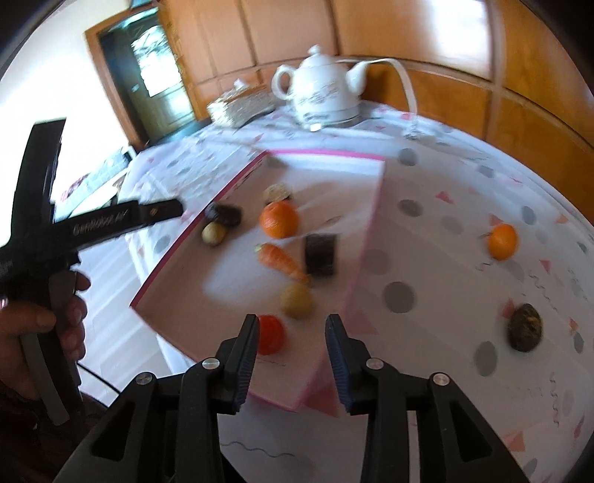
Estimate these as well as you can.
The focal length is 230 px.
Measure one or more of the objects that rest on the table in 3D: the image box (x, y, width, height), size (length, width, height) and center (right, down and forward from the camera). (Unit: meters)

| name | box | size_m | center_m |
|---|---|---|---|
| small orange fruit | [259, 201, 40, 38] | [0.038, 0.025, 0.035] | [-0.016, -0.016, 0.229] |

